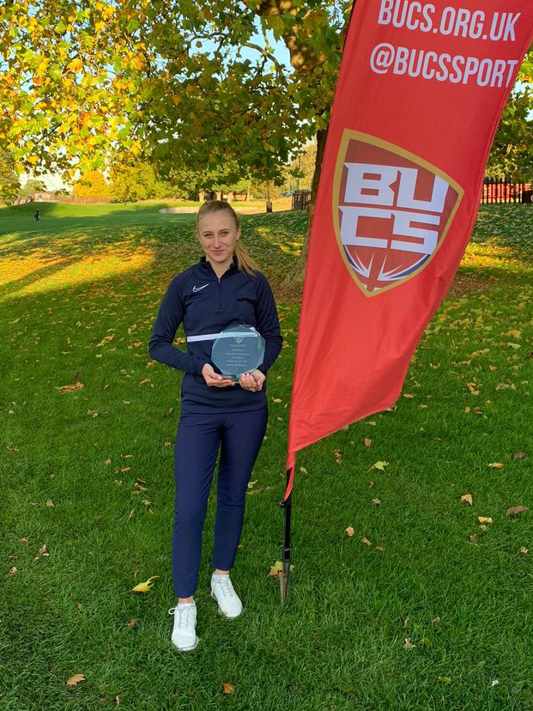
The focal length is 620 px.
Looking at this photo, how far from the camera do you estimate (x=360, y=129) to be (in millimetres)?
2680

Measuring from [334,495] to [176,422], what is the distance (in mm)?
2162

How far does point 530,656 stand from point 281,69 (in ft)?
23.1

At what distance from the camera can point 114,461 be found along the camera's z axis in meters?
5.39

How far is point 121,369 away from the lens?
26.3ft

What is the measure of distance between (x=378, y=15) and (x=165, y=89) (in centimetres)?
704

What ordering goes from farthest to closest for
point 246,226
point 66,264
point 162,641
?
point 246,226 → point 66,264 → point 162,641

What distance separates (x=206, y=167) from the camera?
32.5 ft

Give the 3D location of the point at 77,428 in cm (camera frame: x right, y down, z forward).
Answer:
(-189, 72, 614)

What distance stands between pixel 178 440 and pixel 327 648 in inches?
51.5

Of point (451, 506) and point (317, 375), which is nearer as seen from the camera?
point (317, 375)

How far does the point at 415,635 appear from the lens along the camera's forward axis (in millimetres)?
3323

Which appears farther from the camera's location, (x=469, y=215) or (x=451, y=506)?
(x=451, y=506)

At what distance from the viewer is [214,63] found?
8258 millimetres

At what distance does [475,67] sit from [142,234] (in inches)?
893

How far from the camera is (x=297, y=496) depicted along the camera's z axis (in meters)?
4.71

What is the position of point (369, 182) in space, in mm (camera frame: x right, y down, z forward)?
(459, -776, 2740)

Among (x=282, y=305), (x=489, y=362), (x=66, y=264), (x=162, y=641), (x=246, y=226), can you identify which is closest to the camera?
(x=162, y=641)

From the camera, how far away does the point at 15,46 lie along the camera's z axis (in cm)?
706

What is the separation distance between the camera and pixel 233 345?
294 cm

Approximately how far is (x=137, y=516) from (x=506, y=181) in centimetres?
3142

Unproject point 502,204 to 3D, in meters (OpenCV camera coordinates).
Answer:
(10.77, -6.92, 28.30)
